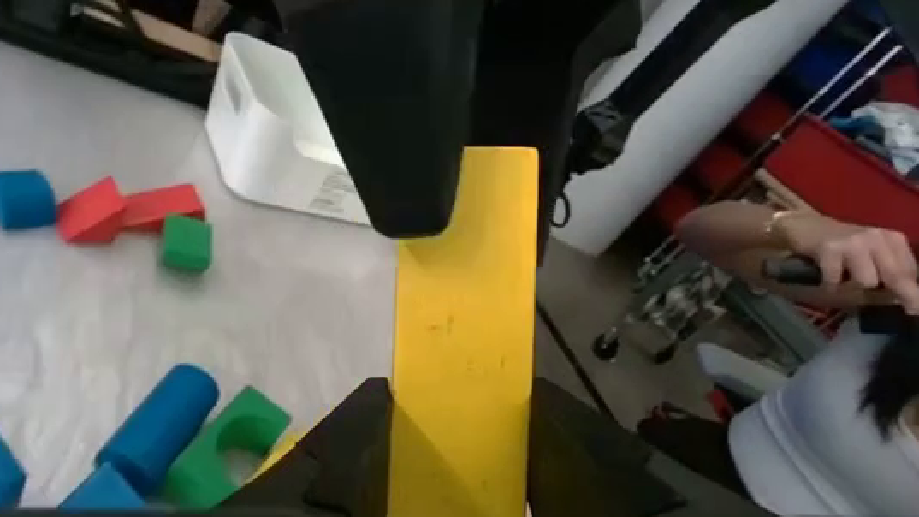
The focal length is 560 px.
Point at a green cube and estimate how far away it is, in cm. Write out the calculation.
Location: (189, 233)
Opposite edges: (164, 241), (211, 244)
Size in the image = sqrt((211 - 164)^2 + (244 - 241)^2) = 47 px
Physical size ≈ 2.9 cm
Distance from the camera = focal length * physical size / size in the image = 560 * 2.9 / 47 = 34.6 cm
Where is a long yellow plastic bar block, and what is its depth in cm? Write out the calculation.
Location: (466, 269)
Opposite edges: (395, 359), (531, 364)
Size in the image = sqrt((531 - 395)^2 + (364 - 359)^2) = 136 px
Physical size ≈ 2.4 cm
Distance from the camera = focal length * physical size / size in the image = 560 * 2.4 / 136 = 9.9 cm
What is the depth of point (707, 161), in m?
3.174
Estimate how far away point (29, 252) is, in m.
0.309
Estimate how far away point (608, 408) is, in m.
2.212
